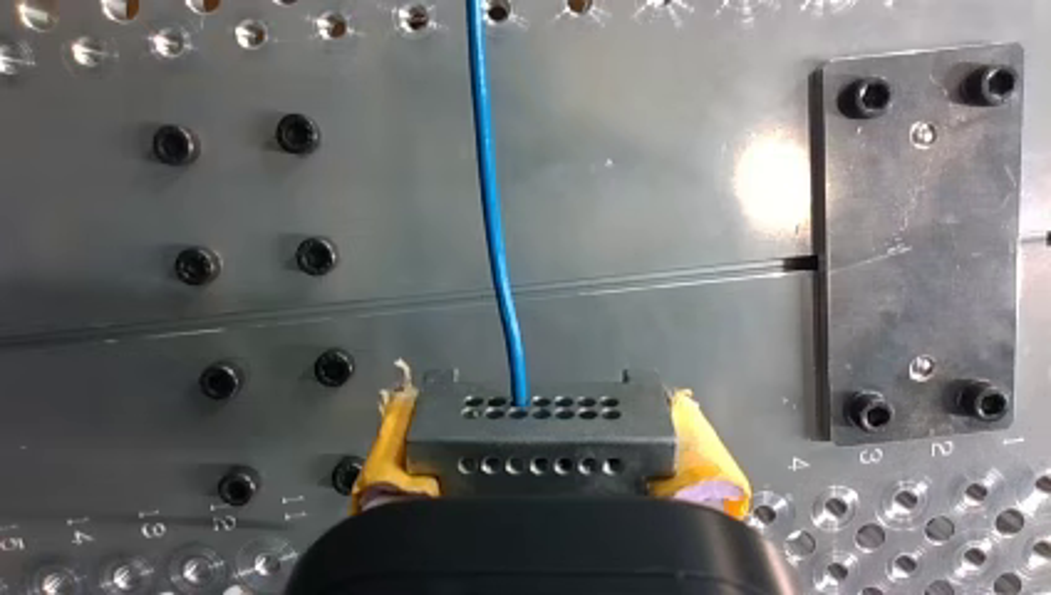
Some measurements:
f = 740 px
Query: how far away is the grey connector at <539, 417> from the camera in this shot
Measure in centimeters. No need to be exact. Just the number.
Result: 12
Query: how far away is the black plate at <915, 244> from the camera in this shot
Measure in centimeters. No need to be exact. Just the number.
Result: 19
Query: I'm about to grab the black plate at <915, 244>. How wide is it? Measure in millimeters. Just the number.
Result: 51
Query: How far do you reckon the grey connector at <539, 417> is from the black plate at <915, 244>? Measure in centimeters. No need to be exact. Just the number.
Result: 13
